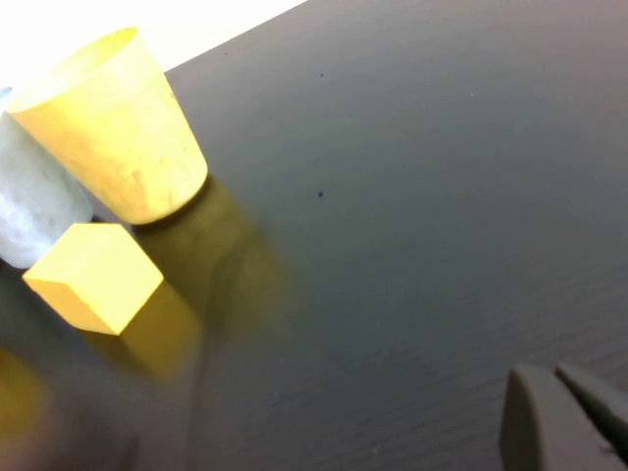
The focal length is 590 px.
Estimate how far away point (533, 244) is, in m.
0.183
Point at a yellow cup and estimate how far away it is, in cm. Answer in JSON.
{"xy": [103, 110], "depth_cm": 24.1}
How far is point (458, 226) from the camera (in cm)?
20.2
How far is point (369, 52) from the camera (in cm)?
33.0
